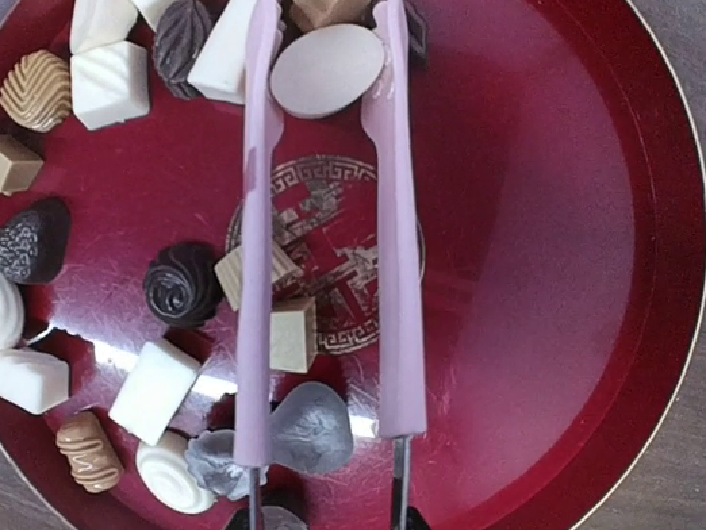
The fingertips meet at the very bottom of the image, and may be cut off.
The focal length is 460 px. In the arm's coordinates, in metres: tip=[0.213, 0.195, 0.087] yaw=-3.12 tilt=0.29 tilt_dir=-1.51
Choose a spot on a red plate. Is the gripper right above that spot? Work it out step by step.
Red plate: pixel (563, 204)
Going straight down, the gripper lands at: (328, 429)
Offset right in the picture ≈ 0.092 m
Offset up in the picture ≈ 0.074 m
Picture right, in the arm's axes = (cos(yaw), sin(yaw)) = (cos(-3.12), sin(-3.12)) = (-1.000, -0.022)
Picture up, in the arm's axes = (-sin(yaw), cos(yaw)) = (0.022, -1.000)
Move = offset right × picture right + offset up × picture up = 0.092 × (-1.000, -0.022) + 0.074 × (0.022, -1.000) = (-0.090, -0.076) m
New position = tip + move = (0.213, 0.195) + (-0.090, -0.076) = (0.123, 0.119) m
Length of the move = √((-0.090)² + (-0.076)²) = 0.118 m
Lined up (within 0.02 m)? 0.118 ≥ 0.02, so no
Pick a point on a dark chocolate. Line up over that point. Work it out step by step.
Dark chocolate: pixel (184, 27)
Going straight down, the gripper lands at: (328, 429)
Offset right in the picture ≈ -0.045 m
Offset up in the picture ≈ 0.134 m
Picture right, in the arm's axes = (cos(yaw), sin(yaw)) = (cos(-3.12), sin(-3.12)) = (-1.000, -0.022)
Picture up, in the arm's axes = (-sin(yaw), cos(yaw)) = (0.022, -1.000)
Move = offset right × picture right + offset up × picture up = -0.045 × (-1.000, -0.022) + 0.134 × (0.022, -1.000) = (0.048, -0.133) m
New position = tip + move = (0.213, 0.195) + (0.048, -0.133) = (0.261, 0.062) m
Length of the move = √(0.048² + (-0.133)²) = 0.141 m
Lined up before moving (within 0.02 m)? 0.141 ≥ 0.02, so no
